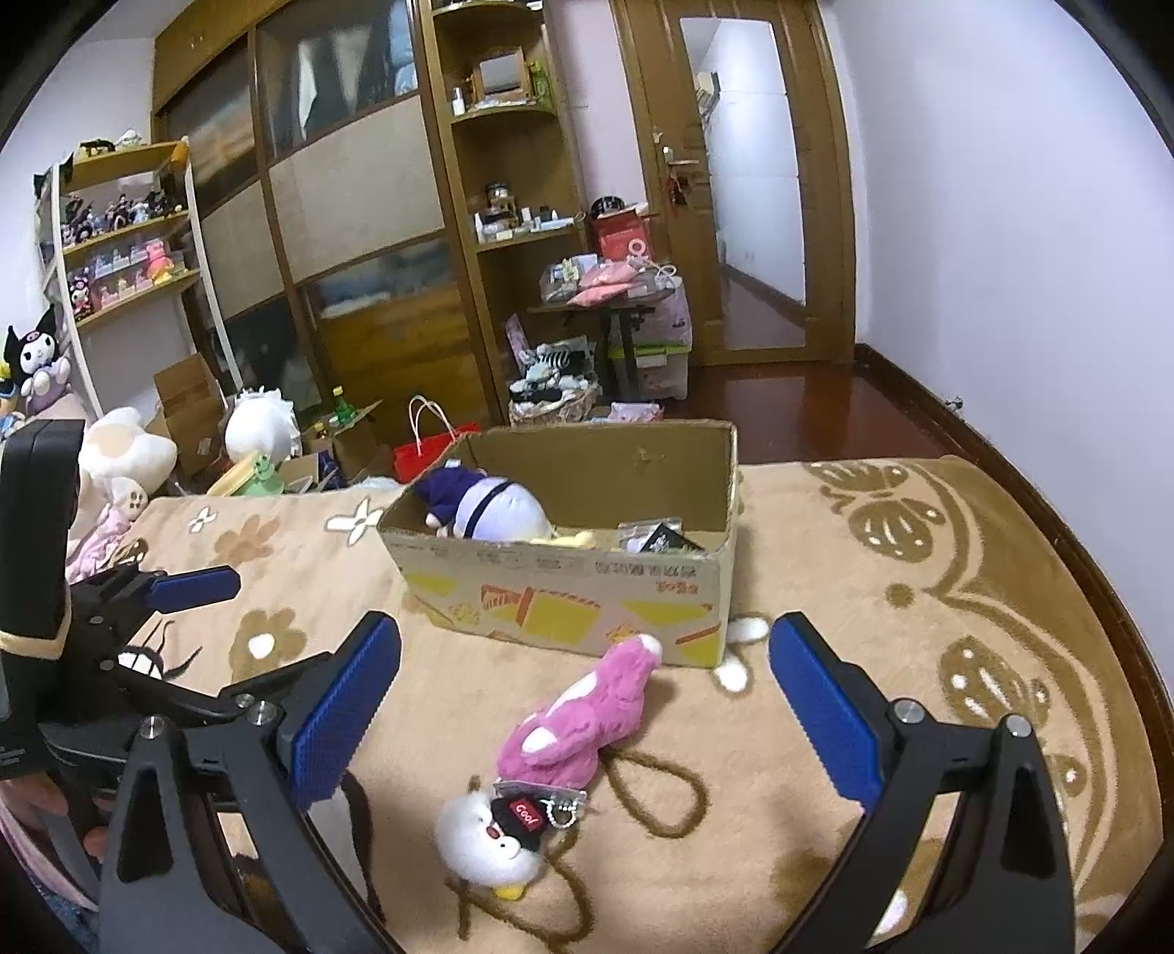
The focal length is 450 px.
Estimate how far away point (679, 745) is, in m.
0.238
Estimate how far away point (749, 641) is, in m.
0.292
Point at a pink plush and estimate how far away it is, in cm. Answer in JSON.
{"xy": [556, 746], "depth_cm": 20.0}
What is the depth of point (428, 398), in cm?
153.8
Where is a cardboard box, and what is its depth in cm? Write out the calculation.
Position in the image: (596, 478)
Opposite edges: (549, 646), (564, 424)
Apparent size = sqrt((564 - 549)^2 + (646 - 424)^2) = 223 px
Real size: about 17.9 cm
Depth = focal length * real size / apparent size = 450 * 17.9 / 223 = 36.1 cm
